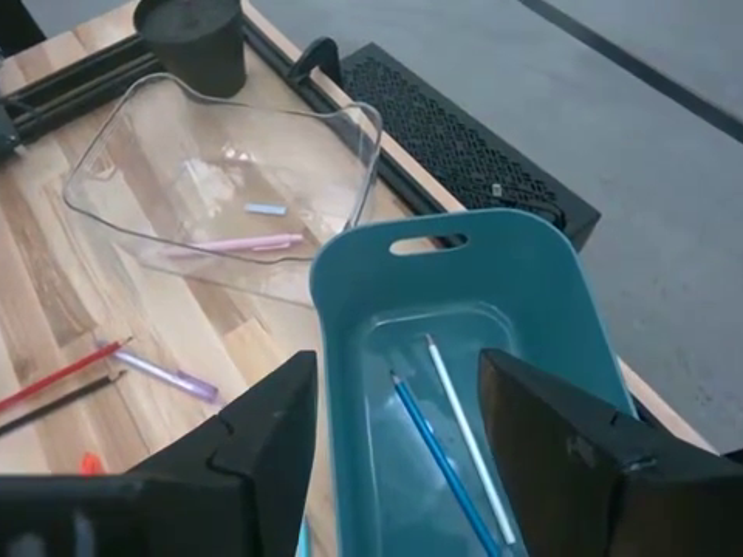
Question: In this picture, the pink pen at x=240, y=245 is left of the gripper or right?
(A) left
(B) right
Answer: (A) left

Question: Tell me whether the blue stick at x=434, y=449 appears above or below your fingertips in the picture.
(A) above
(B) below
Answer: (B) below

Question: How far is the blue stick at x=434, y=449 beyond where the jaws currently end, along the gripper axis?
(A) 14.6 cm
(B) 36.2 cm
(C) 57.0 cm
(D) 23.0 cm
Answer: (D) 23.0 cm

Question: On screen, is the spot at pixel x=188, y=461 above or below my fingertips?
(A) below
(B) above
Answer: (A) below

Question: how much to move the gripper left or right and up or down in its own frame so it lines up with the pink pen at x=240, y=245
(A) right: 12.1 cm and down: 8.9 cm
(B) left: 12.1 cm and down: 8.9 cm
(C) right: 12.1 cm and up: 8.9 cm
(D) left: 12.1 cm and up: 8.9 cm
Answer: (B) left: 12.1 cm and down: 8.9 cm

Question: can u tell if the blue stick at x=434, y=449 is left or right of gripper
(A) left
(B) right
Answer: (B) right

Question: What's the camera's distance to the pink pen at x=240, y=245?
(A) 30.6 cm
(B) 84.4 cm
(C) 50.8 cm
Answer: (C) 50.8 cm

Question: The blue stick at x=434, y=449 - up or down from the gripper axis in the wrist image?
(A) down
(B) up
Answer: (A) down

